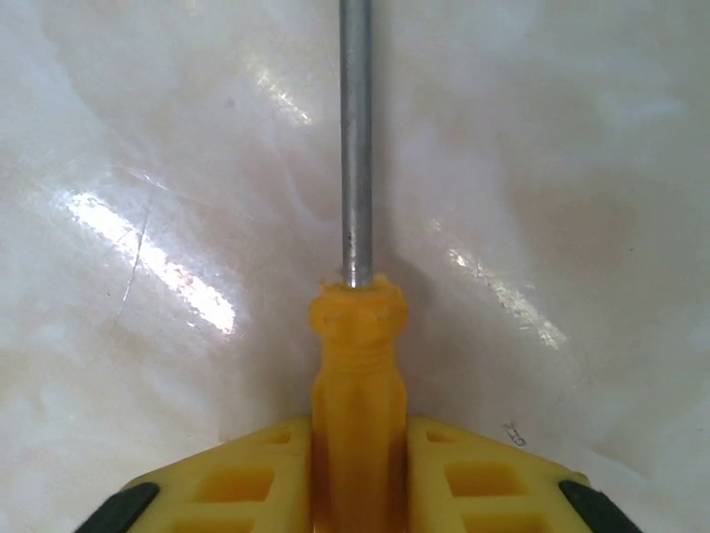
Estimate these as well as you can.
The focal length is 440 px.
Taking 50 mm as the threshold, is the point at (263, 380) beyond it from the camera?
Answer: Yes
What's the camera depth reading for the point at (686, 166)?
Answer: About 79 mm
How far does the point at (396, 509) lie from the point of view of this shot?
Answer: About 78 mm
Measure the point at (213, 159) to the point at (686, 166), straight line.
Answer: About 87 mm
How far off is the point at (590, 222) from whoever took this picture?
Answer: About 82 mm
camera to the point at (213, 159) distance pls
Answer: About 80 mm
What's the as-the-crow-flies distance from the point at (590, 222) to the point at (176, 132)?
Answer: About 78 mm
